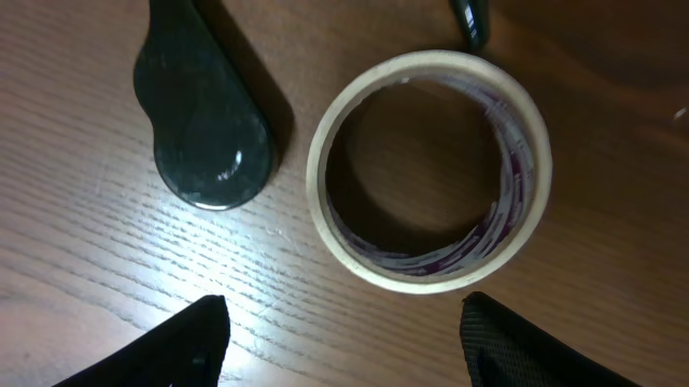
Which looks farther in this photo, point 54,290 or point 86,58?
point 54,290

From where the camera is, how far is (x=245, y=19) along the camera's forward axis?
0.137 m

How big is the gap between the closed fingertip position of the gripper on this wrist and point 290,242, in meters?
0.067

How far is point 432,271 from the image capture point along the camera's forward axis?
14.1 centimetres

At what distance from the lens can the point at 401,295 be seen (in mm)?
163

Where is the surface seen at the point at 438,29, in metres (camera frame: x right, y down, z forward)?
(0.039, -0.065, 0.139)

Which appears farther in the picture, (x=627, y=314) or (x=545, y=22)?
(x=627, y=314)

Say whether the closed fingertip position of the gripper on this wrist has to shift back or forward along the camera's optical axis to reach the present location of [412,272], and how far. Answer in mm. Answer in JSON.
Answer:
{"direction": "forward", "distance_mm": 46}

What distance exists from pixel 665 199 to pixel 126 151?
238mm

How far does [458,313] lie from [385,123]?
9.6cm

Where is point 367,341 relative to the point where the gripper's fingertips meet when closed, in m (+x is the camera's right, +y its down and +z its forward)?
(0.013, 0.037, 0.073)

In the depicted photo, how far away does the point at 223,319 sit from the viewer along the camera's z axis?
0.095 metres

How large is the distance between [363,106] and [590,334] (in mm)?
156

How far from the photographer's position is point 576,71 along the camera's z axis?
143mm

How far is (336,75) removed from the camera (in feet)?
0.466

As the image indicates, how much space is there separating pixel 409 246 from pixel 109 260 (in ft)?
0.447

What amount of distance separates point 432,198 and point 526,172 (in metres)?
0.039

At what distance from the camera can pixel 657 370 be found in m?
0.174

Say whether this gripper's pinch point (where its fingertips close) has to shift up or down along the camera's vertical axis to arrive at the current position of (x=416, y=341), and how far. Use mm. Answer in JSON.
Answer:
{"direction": "down", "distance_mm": 38}

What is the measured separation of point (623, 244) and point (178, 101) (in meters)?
0.201

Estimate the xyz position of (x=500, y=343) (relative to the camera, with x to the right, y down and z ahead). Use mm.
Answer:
(32, 31, 70)

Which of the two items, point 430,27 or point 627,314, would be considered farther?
point 627,314

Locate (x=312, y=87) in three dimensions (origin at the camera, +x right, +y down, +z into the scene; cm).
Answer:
(-1.2, -4.3, 14.3)

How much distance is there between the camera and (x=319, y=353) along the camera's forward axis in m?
0.169

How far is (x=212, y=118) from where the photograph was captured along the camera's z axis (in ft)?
0.421
